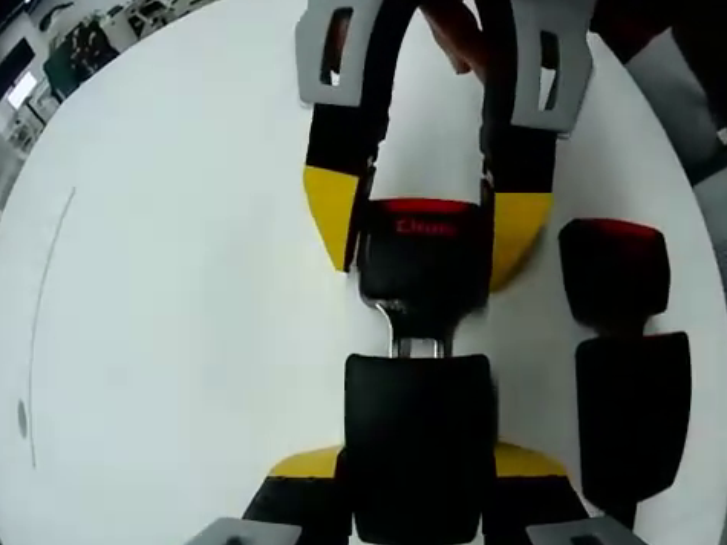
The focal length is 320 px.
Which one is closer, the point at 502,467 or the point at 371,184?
the point at 502,467

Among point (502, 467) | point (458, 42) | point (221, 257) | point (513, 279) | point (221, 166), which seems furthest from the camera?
point (221, 166)

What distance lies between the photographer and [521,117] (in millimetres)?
87

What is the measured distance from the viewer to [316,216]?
123mm

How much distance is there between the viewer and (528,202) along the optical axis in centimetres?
10.0

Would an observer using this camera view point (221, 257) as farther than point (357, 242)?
Yes

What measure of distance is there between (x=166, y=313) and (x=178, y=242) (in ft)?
0.141

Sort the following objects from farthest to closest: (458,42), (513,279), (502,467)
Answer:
(513,279) > (458,42) > (502,467)

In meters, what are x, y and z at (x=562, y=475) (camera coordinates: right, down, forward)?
(0.052, 0.055, 0.063)

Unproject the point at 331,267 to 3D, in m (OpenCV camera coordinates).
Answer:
(-0.015, -0.003, 0.151)

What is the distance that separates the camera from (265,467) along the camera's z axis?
0.123 meters

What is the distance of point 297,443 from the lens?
0.125 m

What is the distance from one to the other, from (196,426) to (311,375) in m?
0.071

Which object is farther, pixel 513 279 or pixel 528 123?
pixel 513 279

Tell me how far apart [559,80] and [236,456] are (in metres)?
0.198

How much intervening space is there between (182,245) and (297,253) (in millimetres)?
80

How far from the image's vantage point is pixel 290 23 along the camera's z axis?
262 mm

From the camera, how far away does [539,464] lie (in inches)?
2.79

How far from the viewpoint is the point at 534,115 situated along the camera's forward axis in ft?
0.280

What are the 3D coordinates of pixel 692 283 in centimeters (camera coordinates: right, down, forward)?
(18.2, 0.3, 11.1)

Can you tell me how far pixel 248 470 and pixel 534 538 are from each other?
0.126 metres

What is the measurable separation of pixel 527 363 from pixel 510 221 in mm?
61

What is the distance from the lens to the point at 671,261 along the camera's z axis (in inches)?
4.68
